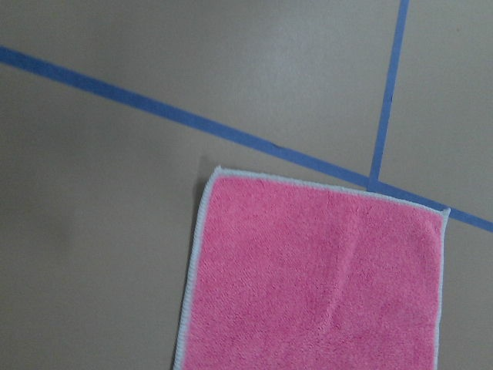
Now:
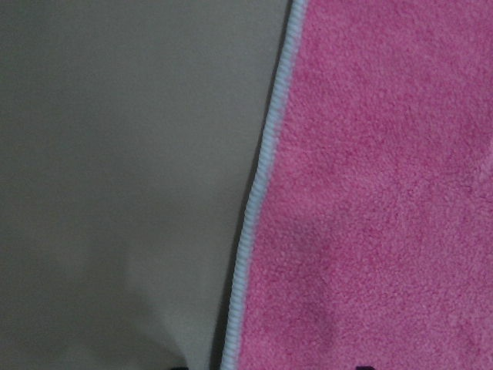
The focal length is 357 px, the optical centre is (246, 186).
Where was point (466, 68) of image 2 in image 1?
[306, 267]
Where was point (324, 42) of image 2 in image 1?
[211, 278]
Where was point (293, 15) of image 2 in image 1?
[190, 267]
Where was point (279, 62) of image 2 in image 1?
[184, 297]
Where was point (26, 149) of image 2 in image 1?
out of view
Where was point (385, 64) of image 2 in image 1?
[252, 279]
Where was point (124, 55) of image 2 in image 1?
[88, 317]
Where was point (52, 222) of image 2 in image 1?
out of view
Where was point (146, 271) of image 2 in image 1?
out of view
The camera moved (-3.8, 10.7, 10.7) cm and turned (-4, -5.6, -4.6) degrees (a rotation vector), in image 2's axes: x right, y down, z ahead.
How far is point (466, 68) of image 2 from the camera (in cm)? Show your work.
Same point in image 1: (306, 267)
Lens distortion: small
With the camera's turn undone = (306, 267) rotated by (4, 5.6, 4.6) degrees = (336, 249)
Shift in y = 249 − 68 = 181 px
Pixels from centre = 249 − 186 = 63 px
Depth = (focal length × move down − pixels from centre × move ahead) ÷ shift = (357 × 10.7 − 63 × 10.7) ÷ 181 = (3819.9 − 674.1) ÷ 181 = 3145.8 ÷ 181 = 17.4 cm
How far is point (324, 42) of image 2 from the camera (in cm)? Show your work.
Same point in image 1: (211, 278)
Lens distortion: small
With the camera's turn undone = (211, 278) rotated by (4, 5.6, 4.6) degrees = (240, 250)
Shift in y = 250 − 42 = 208 px
Pixels from centre = 250 − 186 = 64 px
Depth = (focal length × move down − pixels from centre × move ahead) ÷ shift = (357 × 10.7 − 64 × 10.7) ÷ 208 = (3819.9 − 684.8) ÷ 208 = 3135.1 ÷ 208 = 15.1 cm
